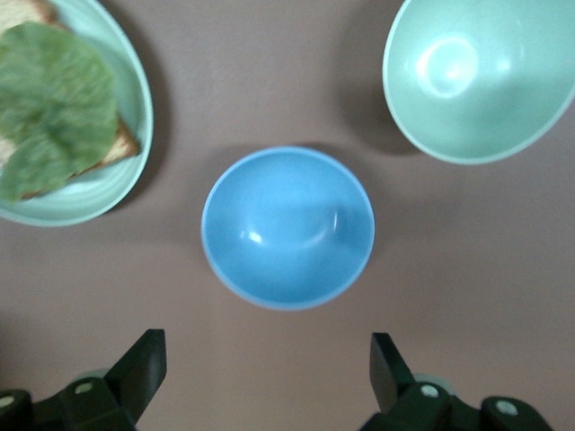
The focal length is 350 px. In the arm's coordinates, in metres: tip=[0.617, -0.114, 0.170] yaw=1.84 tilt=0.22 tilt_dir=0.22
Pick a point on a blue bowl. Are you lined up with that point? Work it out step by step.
Blue bowl: pixel (288, 224)
Spot straight below the gripper: (280, 233)
Error right in the image ~ 0.007 m
Error up in the image ~ 0.008 m
Image right, in the arm's axes = (cos(yaw), sin(yaw)) = (cos(1.84), sin(1.84)) = (-0.266, 0.964)
Image up, in the arm's axes = (-sin(yaw), cos(yaw)) = (-0.964, -0.266)
Move = error right * image right + error up * image up = 0.007 * (-0.266, 0.964) + 0.008 * (-0.964, -0.266) = (-0.010, 0.005) m
Goal = tip + move = (0.617, -0.114) + (-0.010, 0.005) = (0.607, -0.109) m
Distance to move = sqrt((-0.010)**2 + 0.005**2) = 0.011 m
Lined up (within 0.02 m)? 0.011 < 0.02, so yes
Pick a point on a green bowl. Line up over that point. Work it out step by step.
Green bowl: pixel (480, 72)
Spot straight below the gripper: (280, 233)
Error right in the image ~ 0.165 m
Error up in the image ~ 0.134 m
Image right, in the arm's axes = (cos(yaw), sin(yaw)) = (cos(1.84), sin(1.84)) = (-0.266, 0.964)
Image up, in the arm's axes = (-sin(yaw), cos(yaw)) = (-0.964, -0.266)
Move = error right * image right + error up * image up = 0.165 * (-0.266, 0.964) + 0.134 * (-0.964, -0.266) = (-0.173, 0.123) m
Goal = tip + move = (0.617, -0.114) + (-0.173, 0.123) = (0.444, 0.009) m
Distance to move = sqrt((-0.173)**2 + 0.123**2) = 0.212 m
Lined up already (within 0.02 m)? 0.212 >= 0.02, so no
